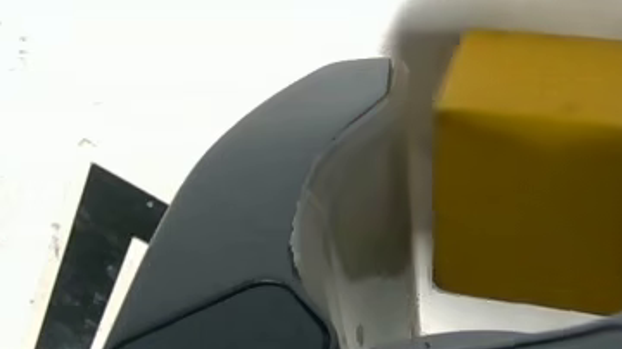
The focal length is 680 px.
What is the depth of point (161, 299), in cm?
7.5
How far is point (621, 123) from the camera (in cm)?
10.9
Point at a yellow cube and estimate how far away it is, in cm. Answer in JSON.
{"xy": [552, 166], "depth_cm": 11.3}
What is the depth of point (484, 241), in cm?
12.1
